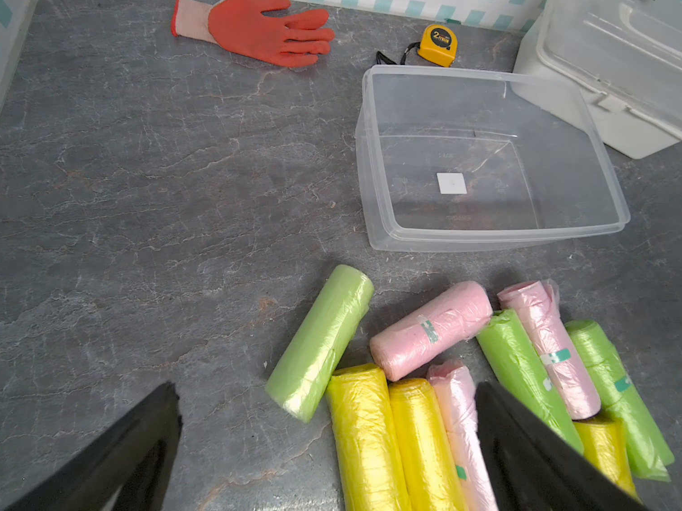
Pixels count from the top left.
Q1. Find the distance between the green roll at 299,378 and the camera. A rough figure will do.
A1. Looks like 11in.

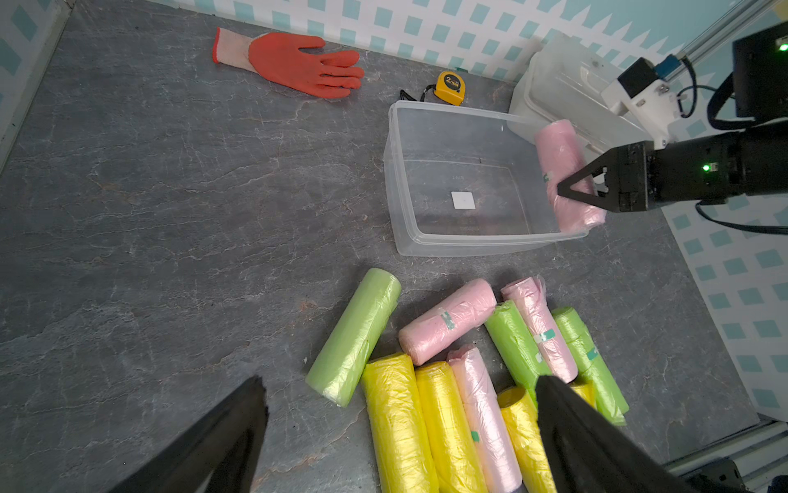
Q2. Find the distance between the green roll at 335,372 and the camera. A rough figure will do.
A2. Looks like 11in.

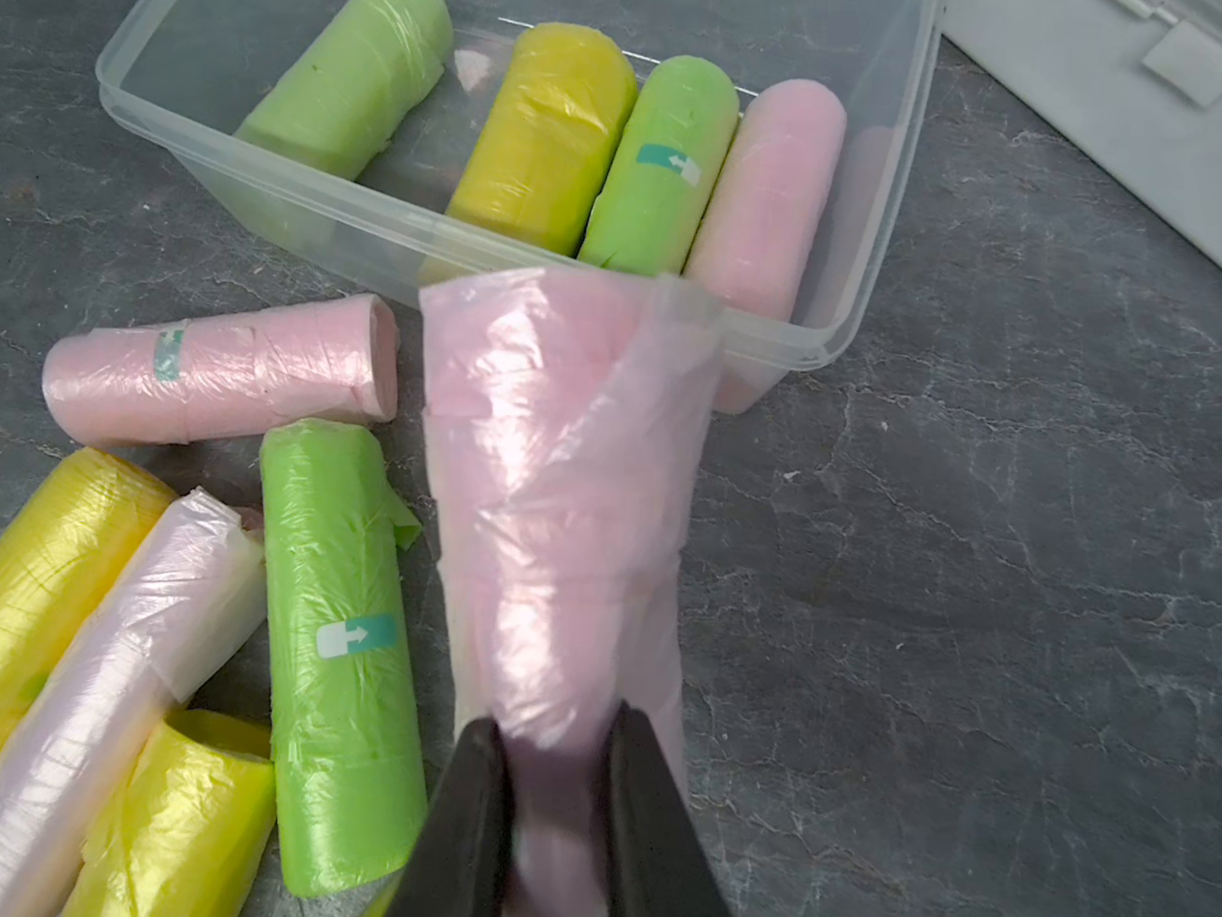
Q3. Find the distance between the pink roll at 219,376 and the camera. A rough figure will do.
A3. Looks like 10in.

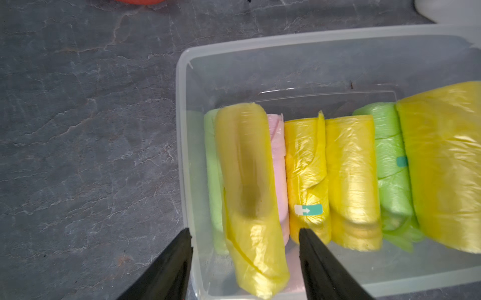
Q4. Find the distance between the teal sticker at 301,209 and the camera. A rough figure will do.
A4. Looks like 7in.

